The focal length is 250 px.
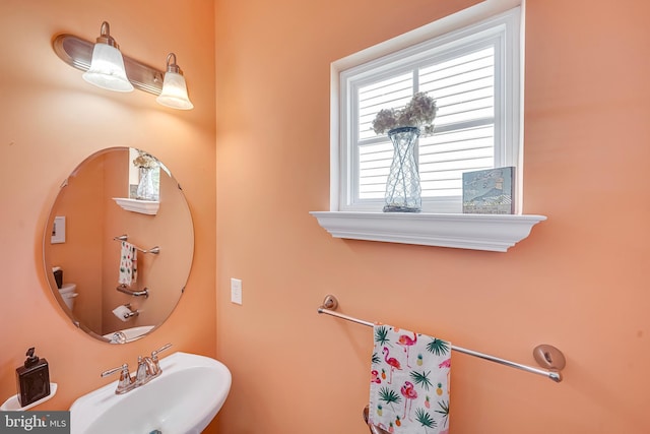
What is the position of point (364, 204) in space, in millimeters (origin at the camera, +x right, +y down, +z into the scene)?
(158, -49, 1015)

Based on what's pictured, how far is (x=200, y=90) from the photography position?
1335mm

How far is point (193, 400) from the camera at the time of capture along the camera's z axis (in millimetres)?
1088

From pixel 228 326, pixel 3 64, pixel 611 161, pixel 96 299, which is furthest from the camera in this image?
pixel 228 326

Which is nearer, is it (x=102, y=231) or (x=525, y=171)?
(x=525, y=171)

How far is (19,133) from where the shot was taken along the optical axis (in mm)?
826

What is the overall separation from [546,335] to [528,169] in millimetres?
437

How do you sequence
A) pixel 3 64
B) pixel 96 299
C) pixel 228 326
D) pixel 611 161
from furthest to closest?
pixel 228 326
pixel 96 299
pixel 3 64
pixel 611 161

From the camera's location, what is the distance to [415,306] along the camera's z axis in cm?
84

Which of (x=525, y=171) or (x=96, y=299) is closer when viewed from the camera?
(x=525, y=171)

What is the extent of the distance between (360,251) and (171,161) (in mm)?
1011

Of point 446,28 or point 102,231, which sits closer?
point 446,28

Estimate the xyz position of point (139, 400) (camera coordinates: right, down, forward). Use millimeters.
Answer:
(-743, 736, 1008)

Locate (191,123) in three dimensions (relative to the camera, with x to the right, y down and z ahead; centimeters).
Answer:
(-69, -48, 130)

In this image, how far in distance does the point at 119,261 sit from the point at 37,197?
1.16 ft

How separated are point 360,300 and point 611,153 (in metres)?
0.79

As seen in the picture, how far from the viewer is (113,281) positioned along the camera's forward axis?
1.08 m

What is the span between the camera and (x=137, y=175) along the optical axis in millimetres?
1118

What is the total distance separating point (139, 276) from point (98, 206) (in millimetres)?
347

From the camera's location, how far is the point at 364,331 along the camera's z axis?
943 mm

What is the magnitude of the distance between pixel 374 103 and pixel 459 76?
301 mm

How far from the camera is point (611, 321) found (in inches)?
23.2

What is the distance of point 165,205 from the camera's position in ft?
3.96
